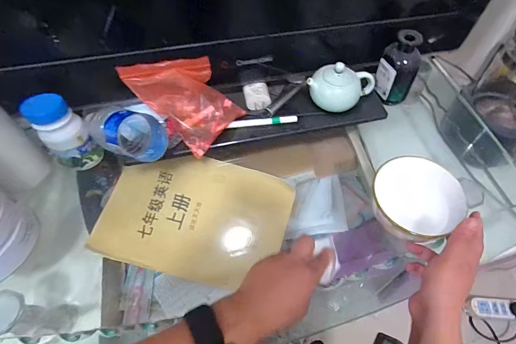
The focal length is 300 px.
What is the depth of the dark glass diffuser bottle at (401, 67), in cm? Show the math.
Endpoints: (411, 29), (386, 104)
Physical size ≈ 13.1 cm
Size in the image = √((411 - 386)² + (104 - 29)²) = 79 px
Depth = focal length · physical size / size in the image = 300 · 13.1 / 79 = 49.7 cm
